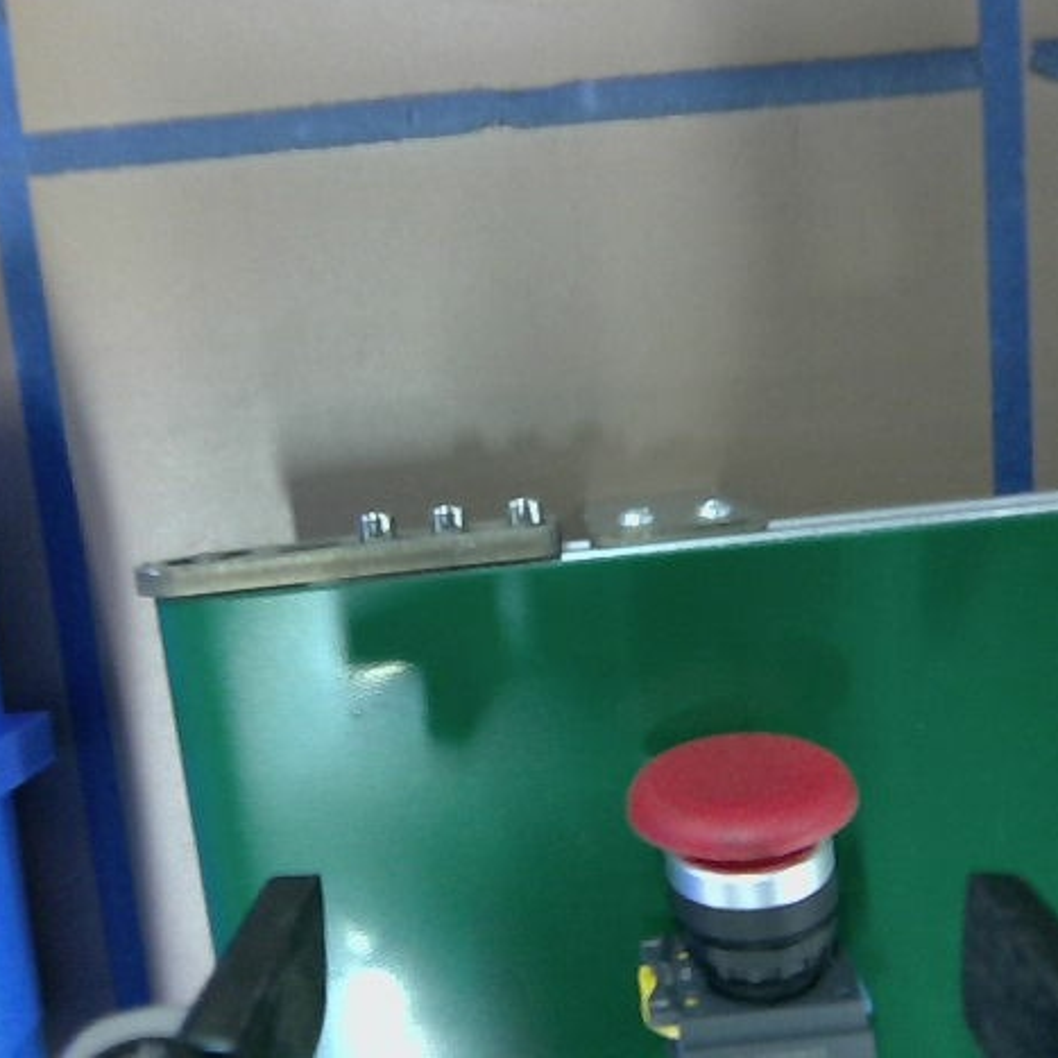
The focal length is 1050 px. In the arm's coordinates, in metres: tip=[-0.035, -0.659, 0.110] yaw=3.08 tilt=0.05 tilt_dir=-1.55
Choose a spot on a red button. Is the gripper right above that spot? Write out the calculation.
Red button: pixel (730, 798)
Going straight down, the gripper lands at: (640, 808)
Gap right in the picture ≈ 0.016 m
Gap up in the picture ≈ 0.003 m
Picture right, in the arm's axes = (cos(yaw), sin(yaw)) = (cos(3.08), sin(3.08)) = (-0.998, 0.062)
Picture up, in the arm's axes = (-sin(yaw), cos(yaw)) = (-0.062, -0.998)
Move = gap right × picture right + gap up × picture up = 0.016 × (-0.998, 0.062) + 0.003 × (-0.062, -0.998) = (-0.016, -0.002) m
Target = tip + move = (-0.035, -0.659) + (-0.016, -0.002) = (-0.051, -0.661) m
Length of the move = √((-0.016)² + (-0.002)²) = 0.016 m
Lined up (within 0.02 m)? 0.016 < 0.02, so yes
